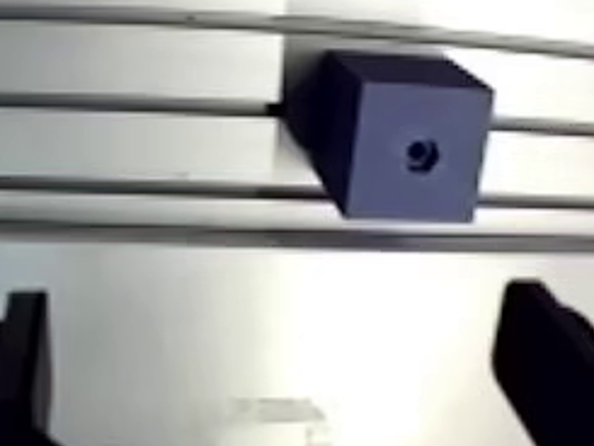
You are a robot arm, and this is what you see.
Prompt: quick q: the block seen at (393,136) under 800 mm from the cam? Yes or no?
Response: yes

Prompt: Say the depth of the point at (107,340). Give it in mm.
Response: 556 mm

Prompt: Depth reading at the point at (415,83), in mm?
Response: 468 mm

Prompt: Give the depth of the point at (20,18) relative to the camera. Give it in mm.
Response: 482 mm

